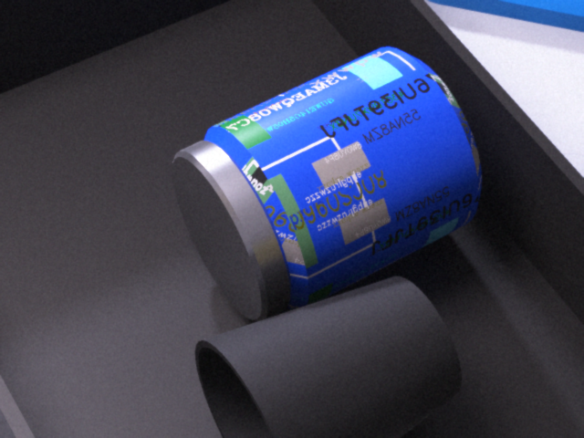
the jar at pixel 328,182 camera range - 575 mm
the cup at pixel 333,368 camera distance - 535 mm
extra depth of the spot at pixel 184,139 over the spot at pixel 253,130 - 108 mm
